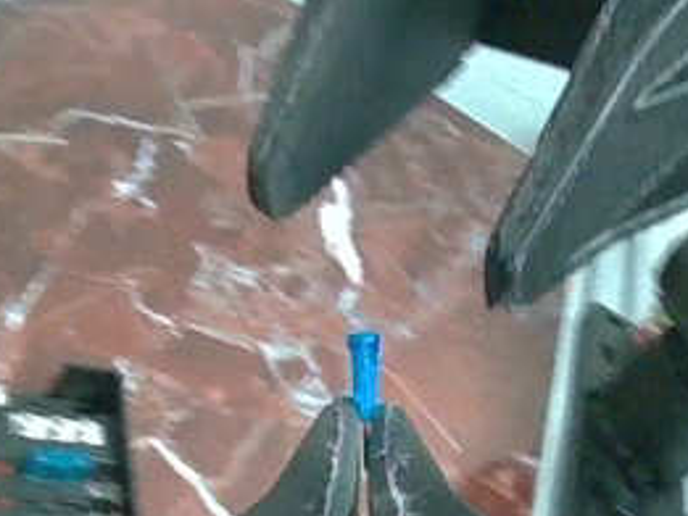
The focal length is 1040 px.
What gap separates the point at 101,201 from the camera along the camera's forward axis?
469 mm

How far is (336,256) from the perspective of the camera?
0.526 m

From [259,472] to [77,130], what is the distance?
19.6cm

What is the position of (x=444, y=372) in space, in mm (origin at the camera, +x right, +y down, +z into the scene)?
(49, 56, 504)

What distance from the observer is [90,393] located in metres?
0.360

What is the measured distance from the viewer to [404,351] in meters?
0.501

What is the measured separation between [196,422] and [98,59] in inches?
9.05

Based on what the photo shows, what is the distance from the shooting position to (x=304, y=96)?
0.570 feet

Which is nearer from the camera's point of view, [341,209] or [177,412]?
[177,412]

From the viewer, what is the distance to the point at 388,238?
0.561 metres

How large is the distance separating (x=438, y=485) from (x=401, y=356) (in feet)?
1.272

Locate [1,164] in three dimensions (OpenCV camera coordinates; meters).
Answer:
(-0.150, -0.041, 0.455)

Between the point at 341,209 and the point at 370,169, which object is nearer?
the point at 341,209

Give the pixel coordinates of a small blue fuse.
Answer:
(365, 372)

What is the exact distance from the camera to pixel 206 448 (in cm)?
40.0

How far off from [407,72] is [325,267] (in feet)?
1.054

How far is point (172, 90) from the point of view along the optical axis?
1.833 ft

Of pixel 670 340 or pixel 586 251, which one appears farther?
pixel 670 340
